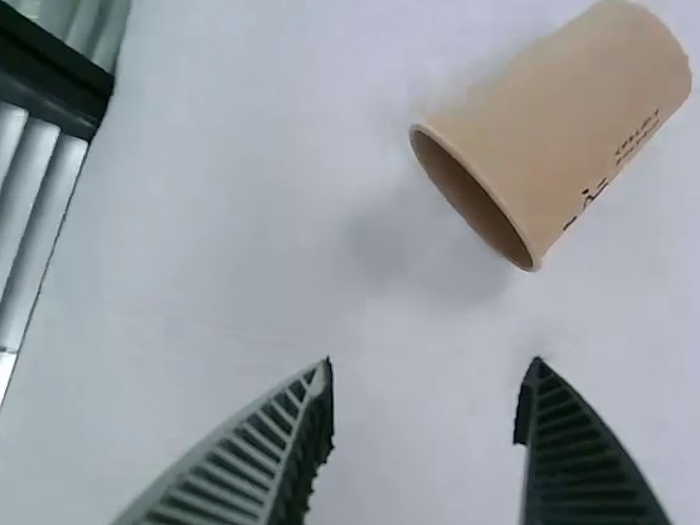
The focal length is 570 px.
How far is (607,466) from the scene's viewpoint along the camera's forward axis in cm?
9.5

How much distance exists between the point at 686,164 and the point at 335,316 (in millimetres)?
147

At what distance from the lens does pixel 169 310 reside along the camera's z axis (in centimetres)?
27.7

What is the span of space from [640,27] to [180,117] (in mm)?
207

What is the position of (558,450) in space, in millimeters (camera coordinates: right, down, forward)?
(37, 33, 101)

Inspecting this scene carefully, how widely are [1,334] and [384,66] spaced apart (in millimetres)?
244

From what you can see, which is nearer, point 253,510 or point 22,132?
point 253,510

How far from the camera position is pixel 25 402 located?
301 mm

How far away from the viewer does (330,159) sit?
0.853 feet

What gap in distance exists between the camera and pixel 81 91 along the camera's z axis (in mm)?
285

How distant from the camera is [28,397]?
0.301 meters

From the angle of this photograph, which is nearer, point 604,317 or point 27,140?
point 604,317

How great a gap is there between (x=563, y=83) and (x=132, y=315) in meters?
0.219

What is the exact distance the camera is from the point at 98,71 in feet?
0.952

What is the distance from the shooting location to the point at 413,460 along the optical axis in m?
0.220

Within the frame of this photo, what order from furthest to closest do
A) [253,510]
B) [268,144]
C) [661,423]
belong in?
[268,144], [661,423], [253,510]

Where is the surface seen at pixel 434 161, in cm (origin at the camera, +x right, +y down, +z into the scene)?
(3.2, -3.7, 21.3)

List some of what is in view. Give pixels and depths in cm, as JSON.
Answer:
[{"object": "counter", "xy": [215, 227], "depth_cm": 27.5}]
